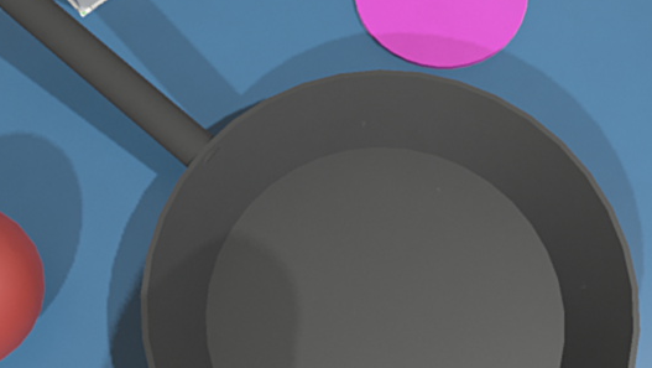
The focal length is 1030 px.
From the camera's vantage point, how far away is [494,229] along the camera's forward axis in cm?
55.2

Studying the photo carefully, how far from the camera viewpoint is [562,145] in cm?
52.5

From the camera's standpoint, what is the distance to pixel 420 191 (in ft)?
1.838

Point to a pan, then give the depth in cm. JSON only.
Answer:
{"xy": [368, 273], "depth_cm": 54.4}

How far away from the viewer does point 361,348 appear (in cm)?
53.0

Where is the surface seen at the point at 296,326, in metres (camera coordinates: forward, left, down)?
(0.534, 0.015, 0.074)

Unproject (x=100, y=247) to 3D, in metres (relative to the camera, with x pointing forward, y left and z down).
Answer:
(0.554, 0.122, 0.034)

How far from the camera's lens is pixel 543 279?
0.543 meters

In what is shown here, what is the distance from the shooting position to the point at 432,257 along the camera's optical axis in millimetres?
547

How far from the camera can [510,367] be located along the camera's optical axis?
0.526 metres

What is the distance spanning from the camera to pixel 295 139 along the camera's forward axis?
1.816ft
